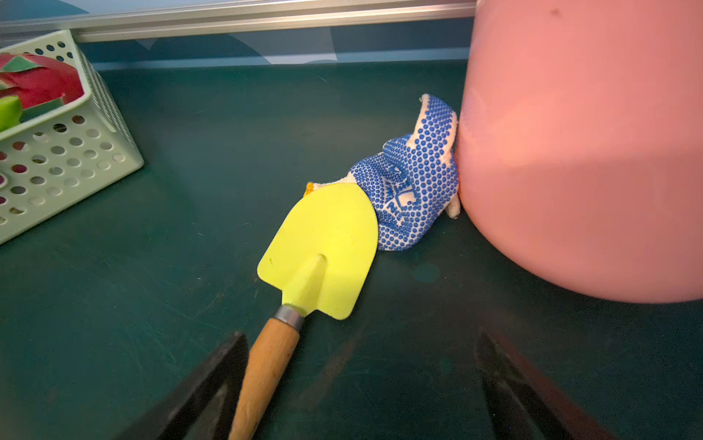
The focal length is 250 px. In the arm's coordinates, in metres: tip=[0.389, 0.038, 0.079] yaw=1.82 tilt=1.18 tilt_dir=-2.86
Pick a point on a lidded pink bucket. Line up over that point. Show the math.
Lidded pink bucket: at (571, 152)
Going straight down, the gripper lands at: (370, 382)
Offset right in the picture ≈ 0.091 m
Offset up in the picture ≈ 0.062 m
Picture right, in the arm's axes = (cos(yaw), sin(yaw)) = (cos(1.82), sin(1.82)) = (-0.247, 0.969)
Picture up, in the arm's axes = (-sin(yaw), cos(yaw)) = (-0.969, -0.247)
Move = offset right × picture right + offset up × picture up = 0.091 × (-0.247, 0.969) + 0.062 × (-0.969, -0.247) = (-0.083, 0.073) m
Target = tip + move = (0.389, 0.038) + (-0.083, 0.073) = (0.306, 0.111) m
Distance to move = √((-0.083)² + 0.073²) = 0.111 m
Lined up before the move (within 0.02 m)? 0.111 ≥ 0.02, so no
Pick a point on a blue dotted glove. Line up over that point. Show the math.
Blue dotted glove: at (411, 190)
Going straight down, the gripper lands at: (370, 382)
Offset right in the picture ≈ 0.037 m
Offset up in the picture ≈ 0.108 m
Picture right, in the arm's axes = (cos(yaw), sin(yaw)) = (cos(1.82), sin(1.82)) = (-0.247, 0.969)
Picture up, in the arm's axes = (-sin(yaw), cos(yaw)) = (-0.969, -0.247)
Move = offset right × picture right + offset up × picture up = 0.037 × (-0.247, 0.969) + 0.108 × (-0.969, -0.247) = (-0.114, 0.009) m
Target = tip + move = (0.389, 0.038) + (-0.114, 0.009) = (0.275, 0.047) m
Distance to move = √((-0.114)² + 0.009²) = 0.114 m
Lined up before the move (within 0.02 m)? 0.114 ≥ 0.02, so no
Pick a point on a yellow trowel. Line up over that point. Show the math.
Yellow trowel: at (323, 251)
Going straight down, the gripper lands at: (370, 382)
Offset right in the picture ≈ -0.031 m
Offset up in the picture ≈ 0.074 m
Picture right, in the arm's axes = (cos(yaw), sin(yaw)) = (cos(1.82), sin(1.82)) = (-0.247, 0.969)
Picture up, in the arm's axes = (-sin(yaw), cos(yaw)) = (-0.969, -0.247)
Move = offset right × picture right + offset up × picture up = -0.031 × (-0.247, 0.969) + 0.074 × (-0.969, -0.247) = (-0.064, -0.048) m
Target = tip + move = (0.389, 0.038) + (-0.064, -0.048) = (0.325, -0.010) m
Distance to move = √((-0.064)² + (-0.048)²) = 0.080 m
Lined up before the move (within 0.02 m)? 0.080 ≥ 0.02, so no
